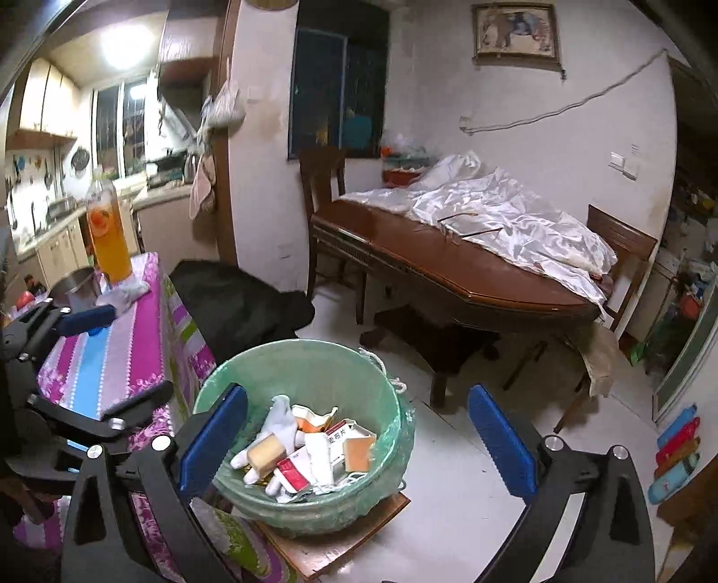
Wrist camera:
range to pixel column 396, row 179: 181 cm
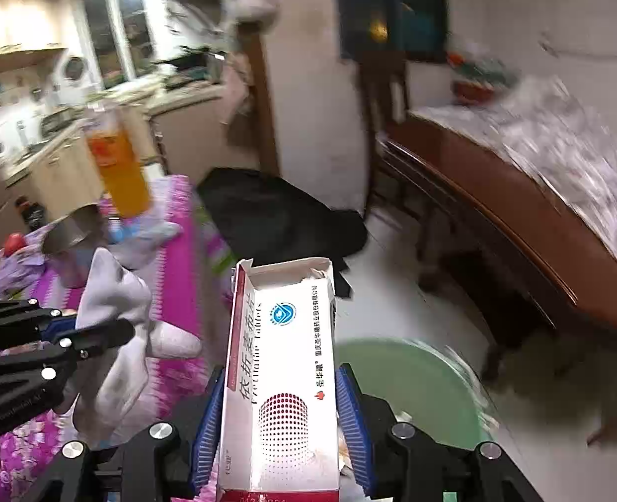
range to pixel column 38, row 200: 129 cm
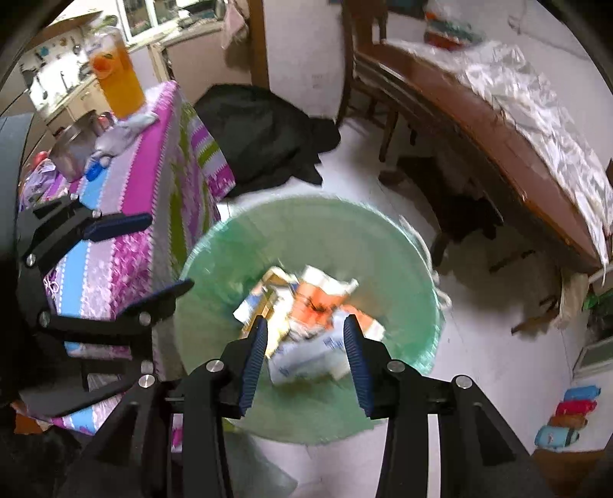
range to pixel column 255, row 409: 19 cm
